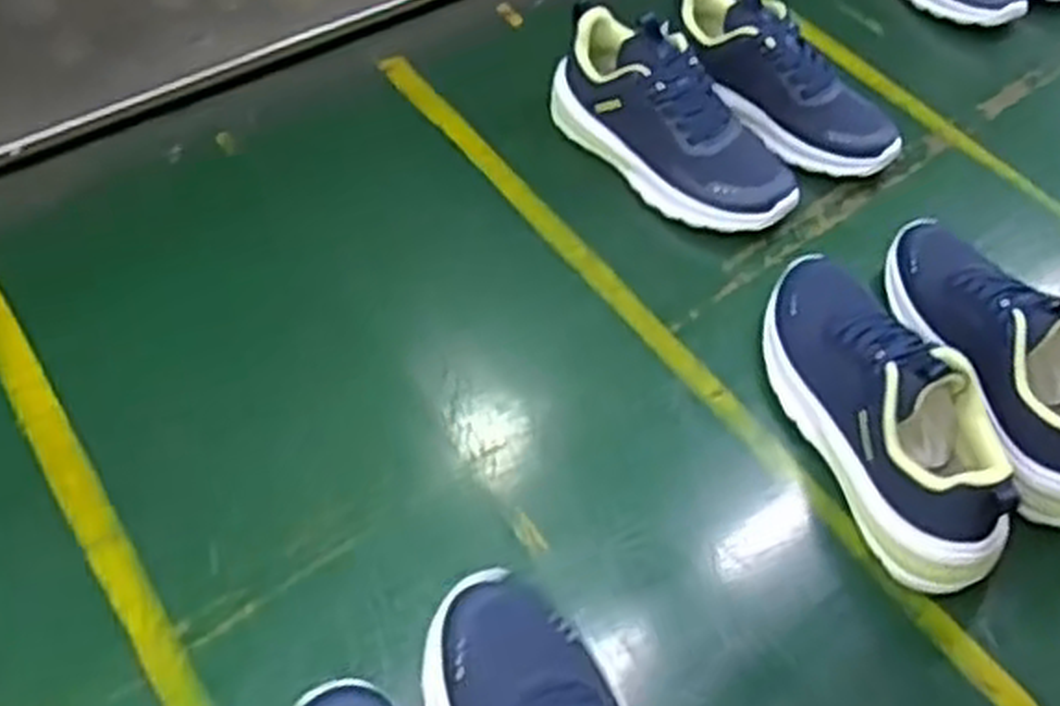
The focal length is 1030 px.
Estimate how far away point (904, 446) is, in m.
0.598
